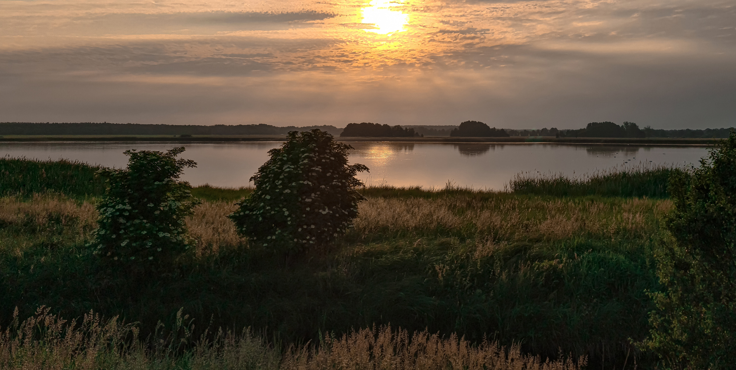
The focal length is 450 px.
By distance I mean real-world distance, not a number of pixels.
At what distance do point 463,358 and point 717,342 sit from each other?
3.06 metres

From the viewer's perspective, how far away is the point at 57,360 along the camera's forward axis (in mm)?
5594

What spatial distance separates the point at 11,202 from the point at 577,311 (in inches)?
684

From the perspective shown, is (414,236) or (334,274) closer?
(334,274)

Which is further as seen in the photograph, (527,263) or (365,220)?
(365,220)

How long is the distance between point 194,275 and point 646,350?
842 cm

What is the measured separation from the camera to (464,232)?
38.9 ft

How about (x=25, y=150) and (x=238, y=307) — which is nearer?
(x=238, y=307)

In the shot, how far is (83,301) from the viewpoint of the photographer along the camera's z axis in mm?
8930

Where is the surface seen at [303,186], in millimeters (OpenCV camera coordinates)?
(-1416, 26, 9984)

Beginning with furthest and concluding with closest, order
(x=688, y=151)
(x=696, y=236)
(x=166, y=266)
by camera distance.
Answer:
1. (x=688, y=151)
2. (x=166, y=266)
3. (x=696, y=236)

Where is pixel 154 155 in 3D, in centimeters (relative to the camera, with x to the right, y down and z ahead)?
(-456, -63, 970)

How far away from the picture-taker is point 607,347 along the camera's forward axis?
7.86 meters

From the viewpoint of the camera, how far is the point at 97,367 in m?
5.60

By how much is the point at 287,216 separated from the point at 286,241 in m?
0.55

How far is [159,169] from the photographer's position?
31.8 feet

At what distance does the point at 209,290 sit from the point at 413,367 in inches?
193

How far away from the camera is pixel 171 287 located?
9.23 meters

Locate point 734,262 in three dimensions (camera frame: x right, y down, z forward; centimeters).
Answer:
(394, 83, 488)

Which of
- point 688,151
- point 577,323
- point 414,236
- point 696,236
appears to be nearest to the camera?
point 696,236

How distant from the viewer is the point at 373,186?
24312 mm

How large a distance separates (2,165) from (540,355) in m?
28.7

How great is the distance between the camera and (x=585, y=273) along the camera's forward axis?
9.12 metres
